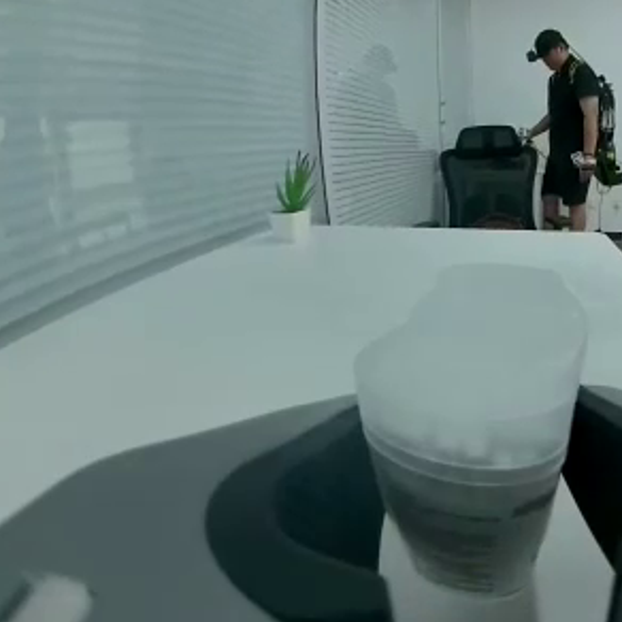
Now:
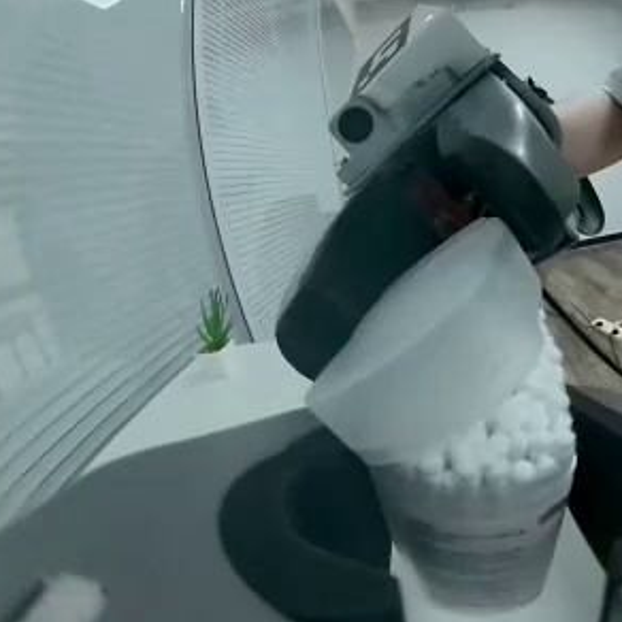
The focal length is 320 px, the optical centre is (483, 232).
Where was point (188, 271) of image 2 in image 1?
[282, 148]
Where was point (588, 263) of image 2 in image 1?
out of view
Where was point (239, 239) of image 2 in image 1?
[337, 137]
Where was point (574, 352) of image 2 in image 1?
out of view
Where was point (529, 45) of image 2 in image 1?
out of view
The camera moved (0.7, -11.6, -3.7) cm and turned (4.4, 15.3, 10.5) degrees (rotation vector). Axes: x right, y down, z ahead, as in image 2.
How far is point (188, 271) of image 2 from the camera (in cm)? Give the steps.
In image 1: (282, 148)
Lens distortion: too large to triangulate
Depth by eye ≈ 49.1 cm
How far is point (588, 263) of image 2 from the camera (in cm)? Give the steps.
In image 1: out of view, so can't triangulate
Depth by eye ≈ 298.2 cm
